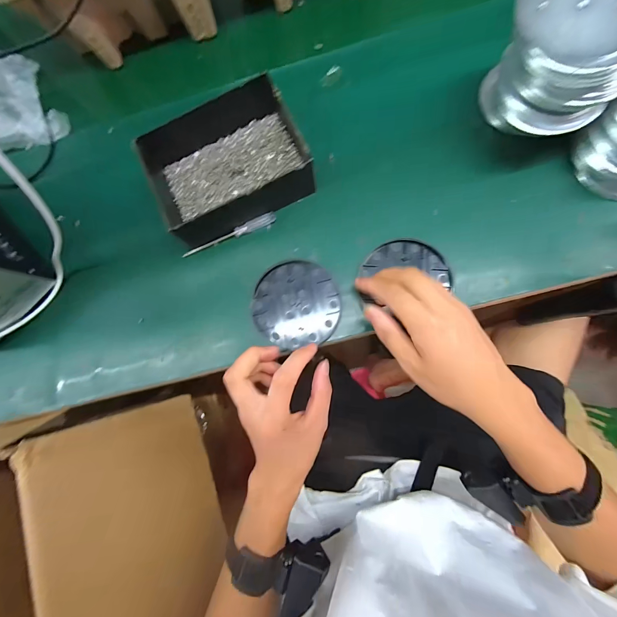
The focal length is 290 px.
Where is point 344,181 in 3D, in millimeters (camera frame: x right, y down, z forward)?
(43, -148, 343)

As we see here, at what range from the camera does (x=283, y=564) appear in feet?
0.953

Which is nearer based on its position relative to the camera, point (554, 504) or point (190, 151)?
point (554, 504)

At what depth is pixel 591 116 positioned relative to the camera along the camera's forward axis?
0.878 ft

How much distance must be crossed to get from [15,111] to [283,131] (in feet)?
1.060

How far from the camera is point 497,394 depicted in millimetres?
228

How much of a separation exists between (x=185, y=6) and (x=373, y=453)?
24.95 inches

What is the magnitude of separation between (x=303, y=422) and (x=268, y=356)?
2.71 inches

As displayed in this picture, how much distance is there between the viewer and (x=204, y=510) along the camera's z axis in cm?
38.5

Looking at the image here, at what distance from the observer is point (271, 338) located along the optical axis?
32.2 centimetres

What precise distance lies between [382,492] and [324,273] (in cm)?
29.6

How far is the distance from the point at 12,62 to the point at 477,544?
74.7 centimetres

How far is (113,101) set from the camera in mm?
437

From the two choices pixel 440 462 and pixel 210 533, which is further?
pixel 440 462

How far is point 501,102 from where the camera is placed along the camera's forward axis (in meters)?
0.286

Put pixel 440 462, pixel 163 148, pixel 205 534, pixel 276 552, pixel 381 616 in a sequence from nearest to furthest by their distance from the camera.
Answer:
pixel 381 616 → pixel 276 552 → pixel 163 148 → pixel 205 534 → pixel 440 462

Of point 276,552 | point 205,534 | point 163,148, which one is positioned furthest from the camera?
point 205,534

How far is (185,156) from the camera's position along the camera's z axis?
0.353 m

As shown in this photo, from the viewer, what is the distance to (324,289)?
32.5 centimetres

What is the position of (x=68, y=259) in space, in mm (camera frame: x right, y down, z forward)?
(-293, -60, 357)

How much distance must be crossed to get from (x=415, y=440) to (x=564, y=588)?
200mm

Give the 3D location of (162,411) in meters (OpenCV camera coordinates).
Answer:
(-0.197, 0.139, 0.393)
